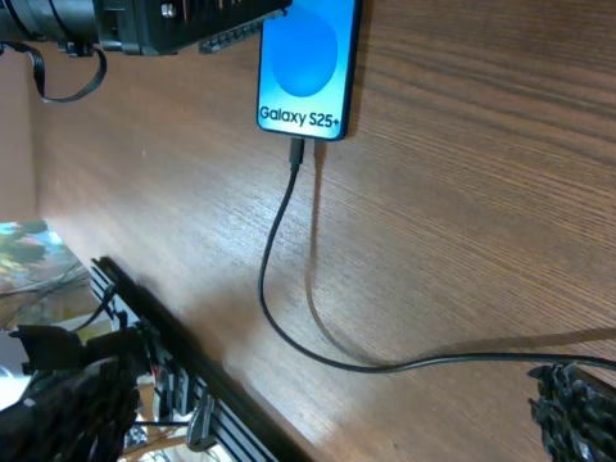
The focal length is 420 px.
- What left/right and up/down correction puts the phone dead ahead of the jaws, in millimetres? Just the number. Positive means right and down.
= -19, -73
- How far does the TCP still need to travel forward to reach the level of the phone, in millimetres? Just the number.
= 251
